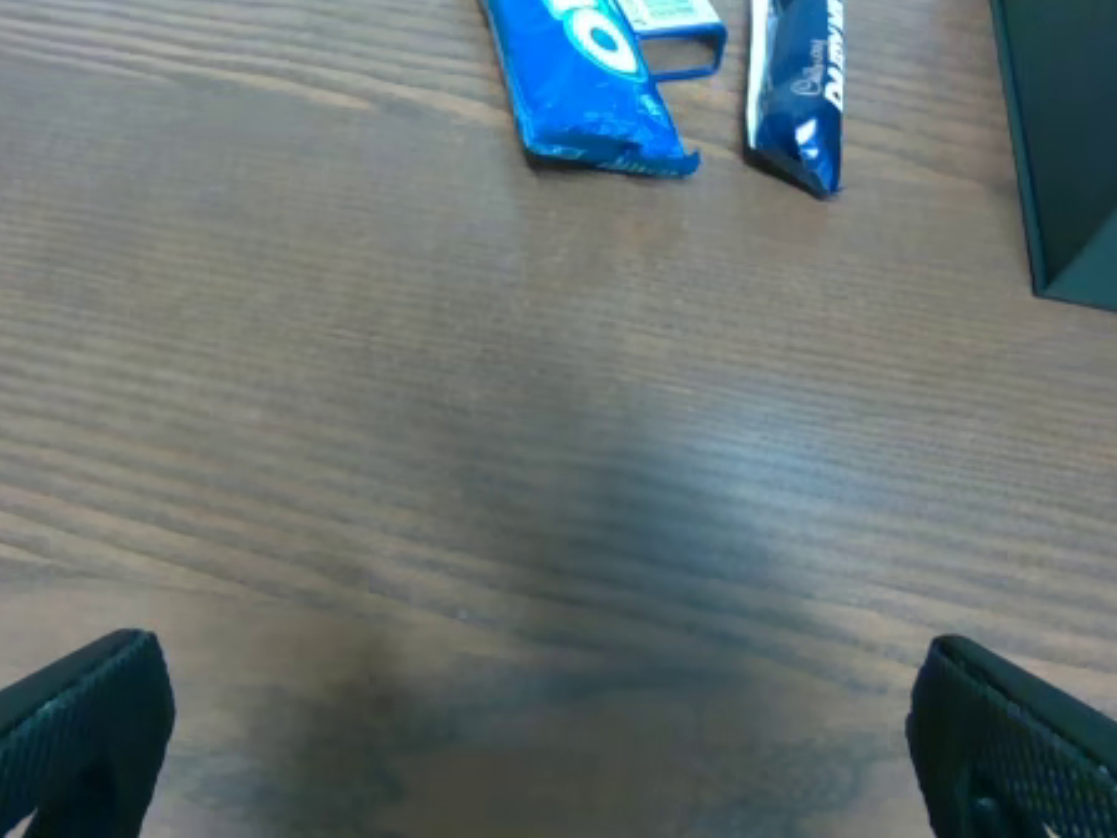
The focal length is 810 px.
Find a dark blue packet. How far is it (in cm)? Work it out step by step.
Location: (587, 101)
Endpoints: (510, 92), (629, 29)
Span in pixels = √((629 − 510)² + (92 − 29)²) = 135 px
Physical span ≈ 4.5 cm
Depth = focal length × physical span / span in pixels = 810 × 4.5 / 135 = 27.0 cm
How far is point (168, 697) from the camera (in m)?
0.10
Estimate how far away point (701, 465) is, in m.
0.22
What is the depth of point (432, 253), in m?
0.26
